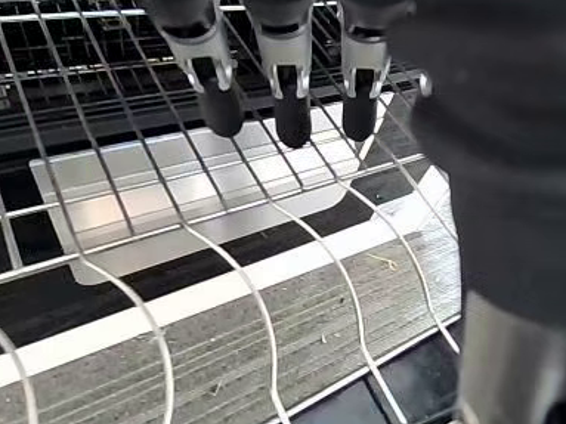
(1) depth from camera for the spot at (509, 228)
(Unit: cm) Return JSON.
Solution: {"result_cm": 6.2}
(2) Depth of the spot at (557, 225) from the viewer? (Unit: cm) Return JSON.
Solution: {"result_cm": 5.8}
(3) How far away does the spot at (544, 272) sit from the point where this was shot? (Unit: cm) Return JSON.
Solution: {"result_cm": 6.3}
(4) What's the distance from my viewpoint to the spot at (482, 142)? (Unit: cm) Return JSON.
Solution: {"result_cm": 6.0}
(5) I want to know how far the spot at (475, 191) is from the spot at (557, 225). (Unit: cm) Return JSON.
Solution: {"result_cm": 1.2}
